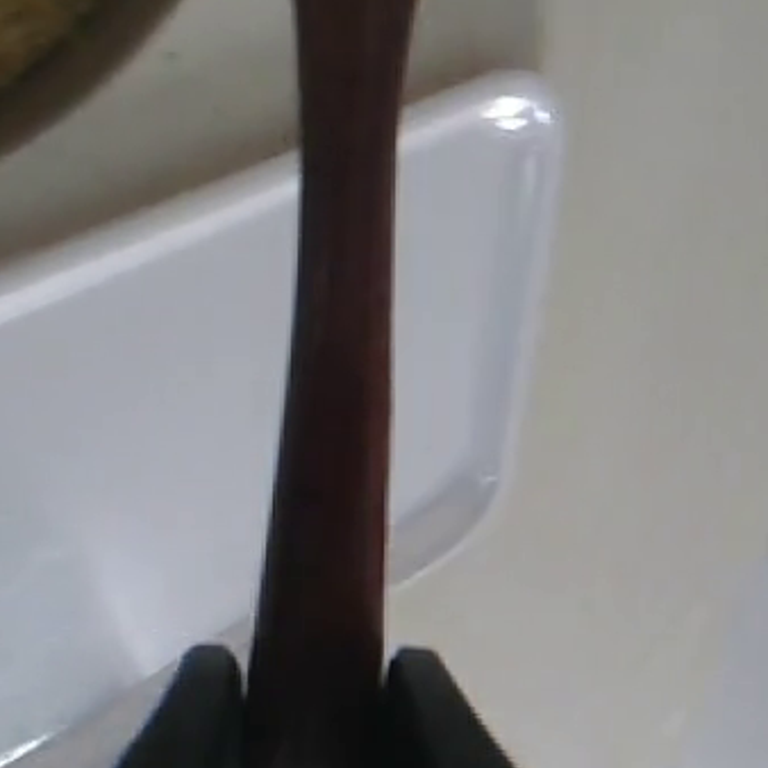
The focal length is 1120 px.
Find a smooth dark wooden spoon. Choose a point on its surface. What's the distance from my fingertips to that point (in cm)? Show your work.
Where the fingertips would meet: pixel (312, 737), depth ≈ 12.0 cm
Smooth dark wooden spoon: pixel (314, 671), depth ≈ 10.6 cm
Forward = object depth - fingertip depth = 10.6 - 12.0 = -1.4 cm
Right of the fingertips ≈ 0.0 cm
Down from the fingertips ≈ -1.0 cm
Distance = √(forward² + right² + down²) = √((-1.4)² + 0.0² + (-1.0)²) = 1.7 cm
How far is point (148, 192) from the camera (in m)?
0.252
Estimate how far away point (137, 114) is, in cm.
24.0
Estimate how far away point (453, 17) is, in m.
0.282
